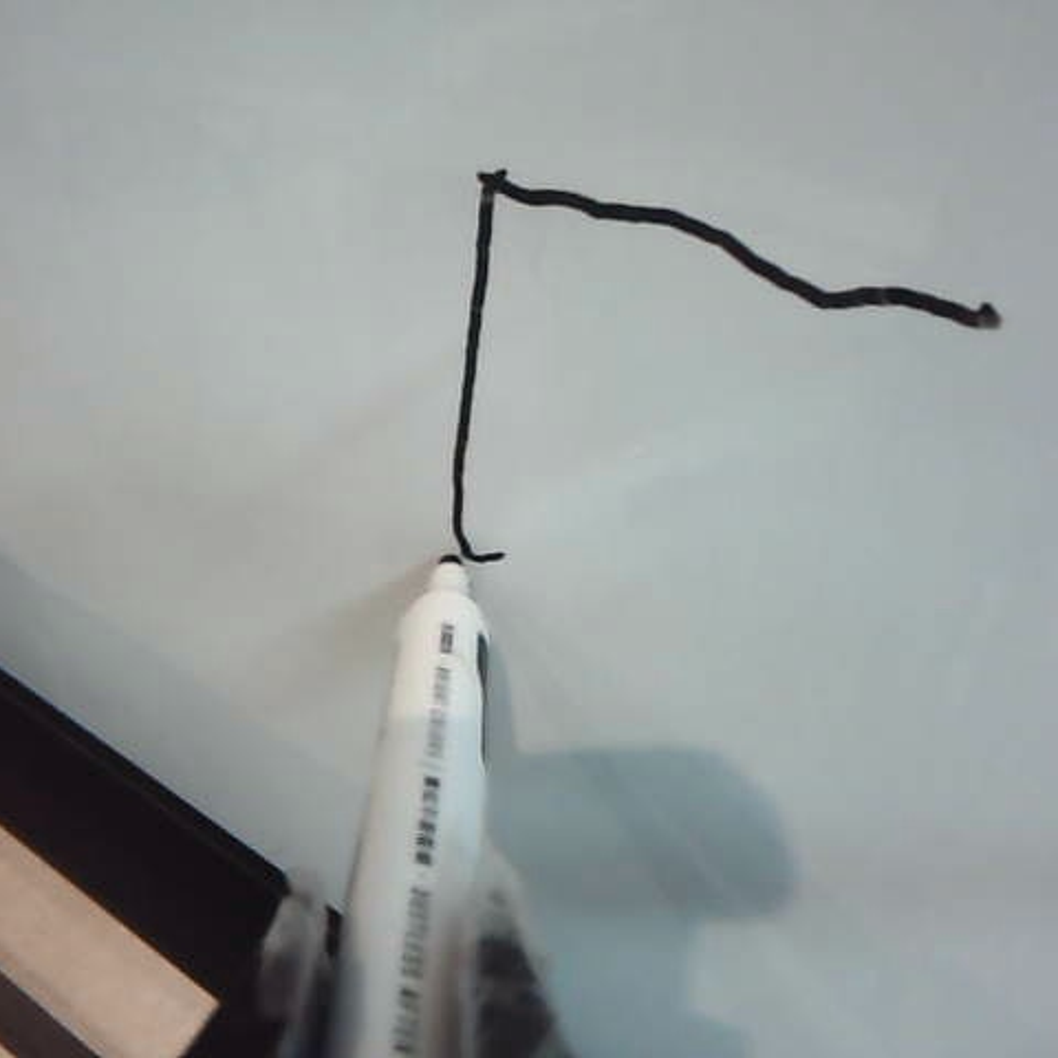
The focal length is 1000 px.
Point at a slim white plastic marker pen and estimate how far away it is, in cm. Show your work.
Location: (424, 825)
Edge pixels: (369, 804), (483, 819)
Size in pixels = sqrt((483 - 369)**2 + (819 - 804)**2) = 115 px
Actual size ~ 1.3 cm
Distance = focal length * actual size / size in pixels = 1000 * 1.3 / 115 = 11.3 cm
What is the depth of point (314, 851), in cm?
27.4
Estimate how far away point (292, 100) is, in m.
0.158
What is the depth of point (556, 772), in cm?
19.7
